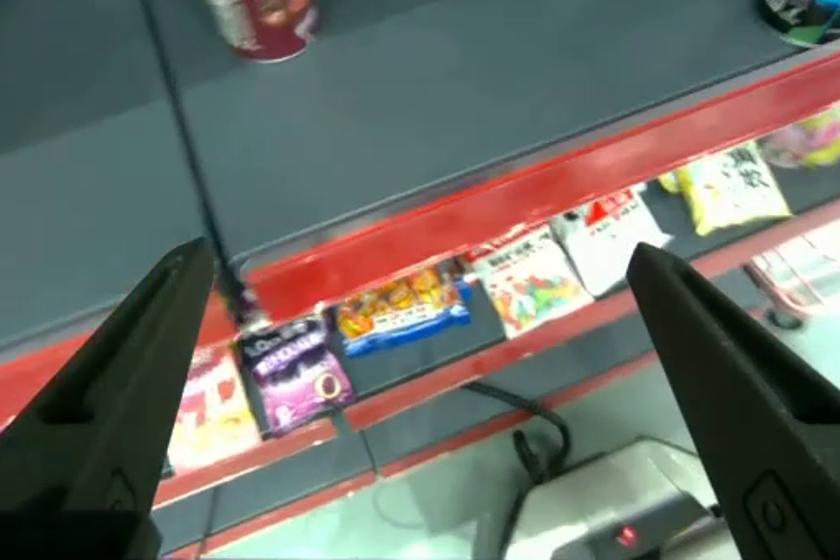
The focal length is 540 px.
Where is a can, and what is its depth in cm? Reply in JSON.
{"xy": [265, 12], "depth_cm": 31.5}
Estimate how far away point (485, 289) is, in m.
0.698
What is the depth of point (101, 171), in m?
0.324
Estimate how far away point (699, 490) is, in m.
0.886
